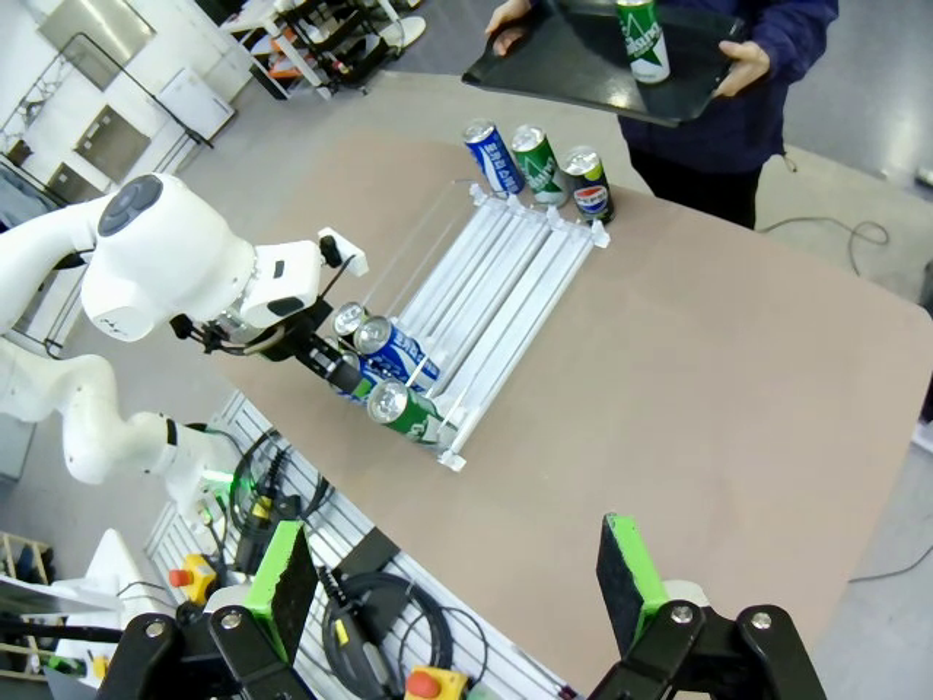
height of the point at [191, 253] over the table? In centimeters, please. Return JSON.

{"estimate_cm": 40.5}

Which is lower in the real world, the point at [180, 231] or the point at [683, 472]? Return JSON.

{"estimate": "point at [683, 472]"}

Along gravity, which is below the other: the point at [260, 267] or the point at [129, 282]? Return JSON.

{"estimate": "point at [260, 267]"}

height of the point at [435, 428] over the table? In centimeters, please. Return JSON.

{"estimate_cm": 6.1}

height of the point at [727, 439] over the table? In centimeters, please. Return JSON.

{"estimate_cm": 0.0}

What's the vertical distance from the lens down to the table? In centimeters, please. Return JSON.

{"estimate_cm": 59.9}

